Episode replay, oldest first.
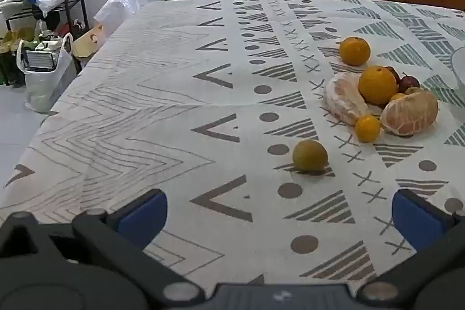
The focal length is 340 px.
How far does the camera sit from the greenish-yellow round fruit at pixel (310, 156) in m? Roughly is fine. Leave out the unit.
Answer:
0.26
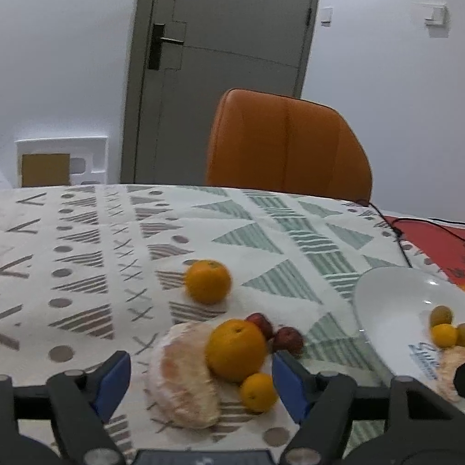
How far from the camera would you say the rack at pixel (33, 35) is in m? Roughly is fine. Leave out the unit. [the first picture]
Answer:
1.52
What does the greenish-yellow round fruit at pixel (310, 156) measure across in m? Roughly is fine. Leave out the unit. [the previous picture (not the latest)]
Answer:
0.03
